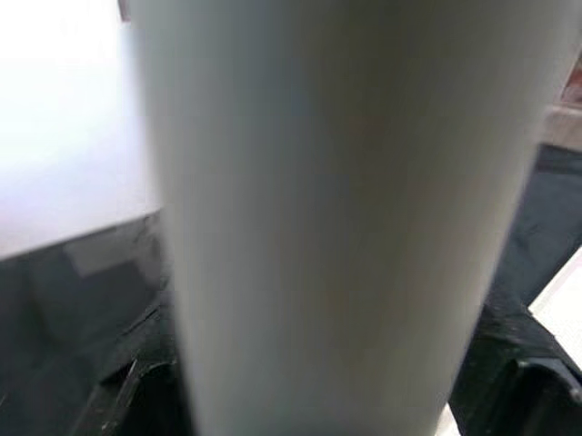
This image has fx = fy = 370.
Q1. What's the range from the camera to the pale tube at [336, 218] in cm? Roughly is fine.
A1. The pale tube at [336, 218] has a depth from the camera of 5 cm.

Q2. camera to point [245, 94] distance pls
Use cm. Roughly is fine.
A2. Point [245, 94] is at a depth of 4 cm.

Q3. Tell me the distance from the viewpoint to point [422, 189]. Use cm. Roughly is fine.
A3. Point [422, 189] is at a depth of 5 cm.

Q4. 8 cm: is point [499, 389] farther than that from the camera? Reply YES or NO.
A4. NO

